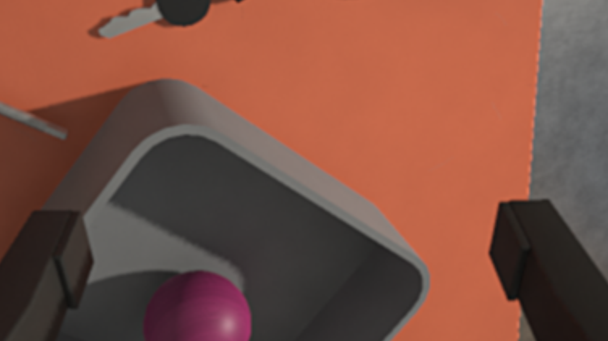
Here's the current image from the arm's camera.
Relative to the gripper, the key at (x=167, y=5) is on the left.
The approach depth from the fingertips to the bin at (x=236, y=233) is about one hundred sixty-seven millimetres.
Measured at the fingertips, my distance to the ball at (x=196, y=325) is one hundred ninety-one millimetres.
